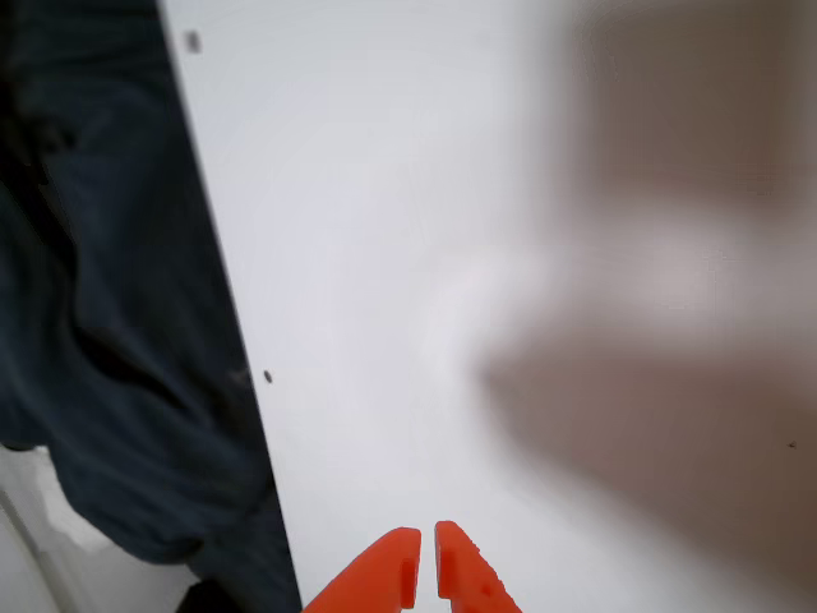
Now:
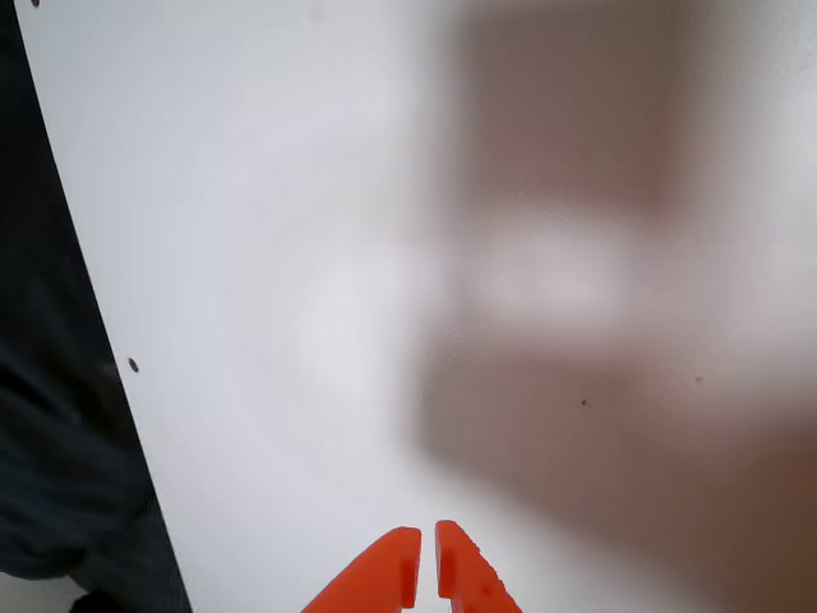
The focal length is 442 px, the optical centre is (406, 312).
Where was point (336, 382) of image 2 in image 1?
[471, 406]
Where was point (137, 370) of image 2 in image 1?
[271, 381]
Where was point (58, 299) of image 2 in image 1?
[197, 313]
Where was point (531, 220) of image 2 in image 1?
[720, 247]
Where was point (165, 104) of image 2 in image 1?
[317, 141]
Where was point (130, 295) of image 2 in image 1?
[271, 314]
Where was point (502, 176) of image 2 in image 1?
[685, 201]
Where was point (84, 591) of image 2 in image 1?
[198, 579]
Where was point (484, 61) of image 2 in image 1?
[669, 84]
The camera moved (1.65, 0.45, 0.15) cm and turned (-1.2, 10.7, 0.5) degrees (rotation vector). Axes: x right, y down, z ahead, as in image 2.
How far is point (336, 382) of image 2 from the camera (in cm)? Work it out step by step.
Match in image 1: (471, 406)
Lens distortion: small
Corrected for the turn = (471, 406) rotated by (1.2, -10.7, -0.5) degrees = (389, 395)
Shift in x = 389 − 336 = 53 px
Pixels from centre = 389 − 406 = -17 px
Depth = (focal length × move right − pixels from centre × move ahead) / shift = (442 × 1.65 − (-17) × 0.15) / 53 = (729.3 − (-2.55)) / 53 = 731.85 / 53 = 13.8 cm
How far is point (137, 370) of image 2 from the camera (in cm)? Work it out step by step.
Match in image 1: (271, 381)
Lens distortion: small
Corrected for the turn = (271, 381) rotated by (1.2, -10.7, -0.5) degrees = (175, 378)
Shift in x = 175 − 137 = 38 px
Pixels from centre = 175 − 406 = -231 px
Depth = (focal length × move right − pixels from centre × move ahead) / shift = (442 × 1.65 − (-231) × 0.15) / 38 = (729.3 − (-34.65)) / 38 = 763.95 / 38 = 20.1 cm
